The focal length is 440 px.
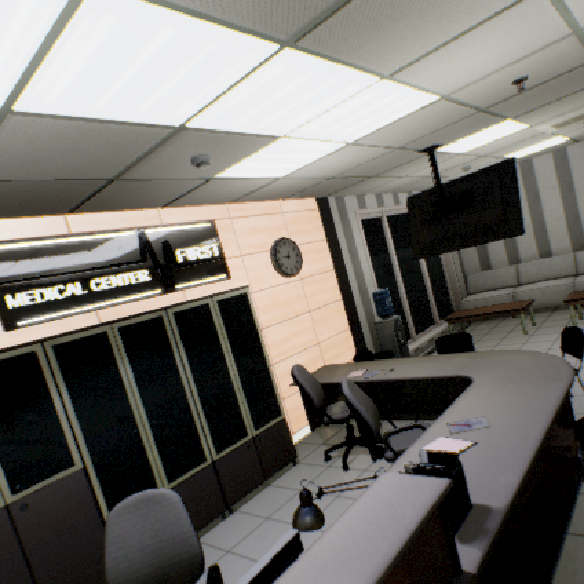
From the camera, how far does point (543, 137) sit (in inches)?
279

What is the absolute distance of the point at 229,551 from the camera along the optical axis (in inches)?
148

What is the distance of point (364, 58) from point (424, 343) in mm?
7167

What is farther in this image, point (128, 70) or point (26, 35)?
point (128, 70)

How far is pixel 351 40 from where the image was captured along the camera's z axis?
7.99 feet

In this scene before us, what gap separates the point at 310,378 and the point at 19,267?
302 centimetres

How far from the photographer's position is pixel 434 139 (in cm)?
525

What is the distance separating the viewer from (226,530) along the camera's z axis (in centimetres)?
413

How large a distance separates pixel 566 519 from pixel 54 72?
13.0ft

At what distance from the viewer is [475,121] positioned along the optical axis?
4.91 meters

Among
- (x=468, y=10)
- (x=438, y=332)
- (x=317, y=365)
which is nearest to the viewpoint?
(x=468, y=10)

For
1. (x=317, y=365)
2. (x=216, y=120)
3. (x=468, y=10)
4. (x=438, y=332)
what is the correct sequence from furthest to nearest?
1. (x=438, y=332)
2. (x=317, y=365)
3. (x=216, y=120)
4. (x=468, y=10)

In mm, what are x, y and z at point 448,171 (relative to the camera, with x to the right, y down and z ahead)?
(2892, -2179, 8074)

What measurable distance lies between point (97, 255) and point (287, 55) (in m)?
2.91

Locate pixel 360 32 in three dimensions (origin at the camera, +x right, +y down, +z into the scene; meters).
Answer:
(0.37, -1.34, 2.37)

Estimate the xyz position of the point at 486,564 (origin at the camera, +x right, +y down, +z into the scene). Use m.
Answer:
(0.93, 1.29, 1.95)

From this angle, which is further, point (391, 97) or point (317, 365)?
point (317, 365)

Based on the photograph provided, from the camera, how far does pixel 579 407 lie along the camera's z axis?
14.9 ft

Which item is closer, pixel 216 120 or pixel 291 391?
pixel 216 120

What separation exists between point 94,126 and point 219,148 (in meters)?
1.10

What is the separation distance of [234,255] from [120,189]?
198 cm

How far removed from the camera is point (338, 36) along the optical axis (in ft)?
7.73

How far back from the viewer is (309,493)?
184cm
